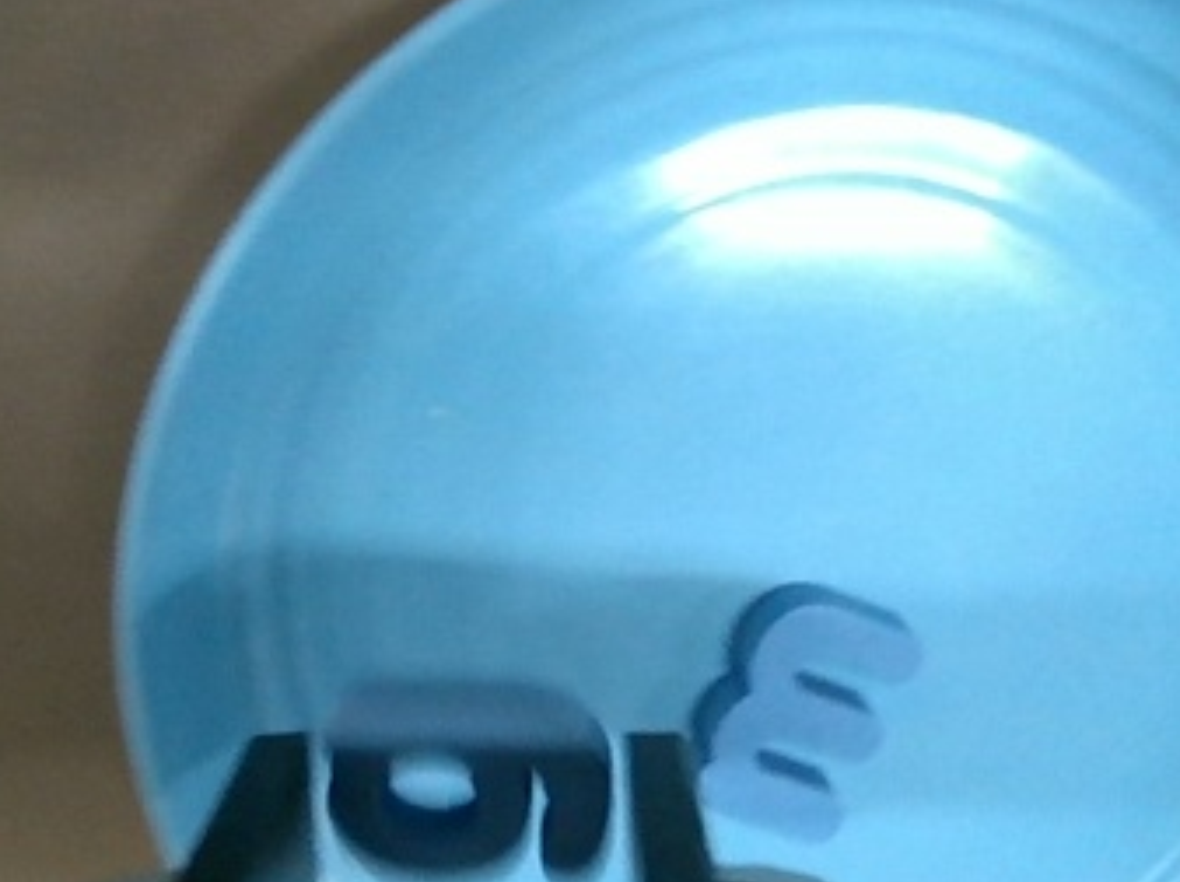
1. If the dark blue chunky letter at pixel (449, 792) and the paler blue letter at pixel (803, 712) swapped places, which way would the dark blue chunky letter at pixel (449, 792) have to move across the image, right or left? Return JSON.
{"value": "right"}
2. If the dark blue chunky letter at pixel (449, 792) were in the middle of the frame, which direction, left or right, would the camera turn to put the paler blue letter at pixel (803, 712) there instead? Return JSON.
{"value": "right"}
